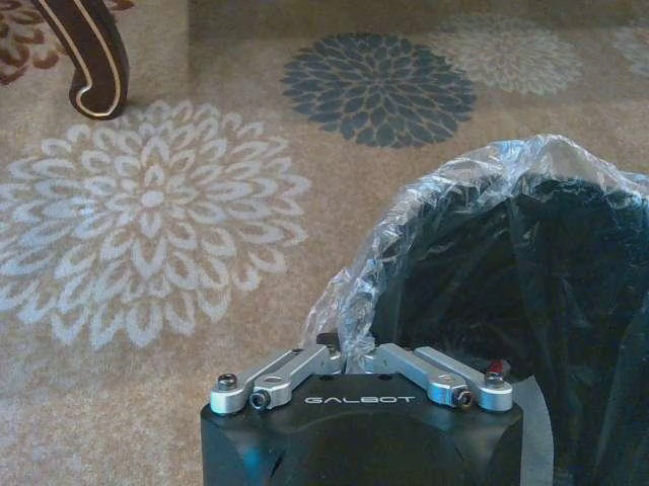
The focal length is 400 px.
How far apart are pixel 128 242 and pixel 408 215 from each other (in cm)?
45.6

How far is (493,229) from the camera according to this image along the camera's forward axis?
0.22m

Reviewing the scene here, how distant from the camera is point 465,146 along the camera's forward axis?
0.70 meters

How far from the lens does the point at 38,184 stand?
1.897ft

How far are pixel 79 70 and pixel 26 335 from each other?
0.40m

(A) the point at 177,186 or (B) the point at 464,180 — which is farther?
(A) the point at 177,186

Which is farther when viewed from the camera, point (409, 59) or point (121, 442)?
point (409, 59)

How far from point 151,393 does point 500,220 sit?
0.40m

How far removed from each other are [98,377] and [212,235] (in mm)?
219

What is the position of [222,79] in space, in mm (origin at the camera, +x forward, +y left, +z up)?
(754, 197, 320)

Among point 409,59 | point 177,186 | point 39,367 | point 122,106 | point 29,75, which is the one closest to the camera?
point 39,367

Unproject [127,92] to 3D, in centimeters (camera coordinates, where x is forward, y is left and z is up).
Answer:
(71.0, 35.7, 27.9)

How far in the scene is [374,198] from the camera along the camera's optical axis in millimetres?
614

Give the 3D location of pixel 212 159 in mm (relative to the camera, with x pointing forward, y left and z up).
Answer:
(634, 181, 141)

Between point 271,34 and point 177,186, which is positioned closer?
point 177,186

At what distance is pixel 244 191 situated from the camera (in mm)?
602

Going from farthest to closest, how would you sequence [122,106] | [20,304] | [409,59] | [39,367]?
[409,59] > [122,106] > [20,304] > [39,367]

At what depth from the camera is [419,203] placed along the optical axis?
204 millimetres

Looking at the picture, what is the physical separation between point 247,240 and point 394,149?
0.995ft

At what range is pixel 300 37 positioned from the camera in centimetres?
85.8

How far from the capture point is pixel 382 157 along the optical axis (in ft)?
2.19

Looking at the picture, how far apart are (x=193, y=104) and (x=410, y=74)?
433 mm

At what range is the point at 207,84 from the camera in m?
0.74
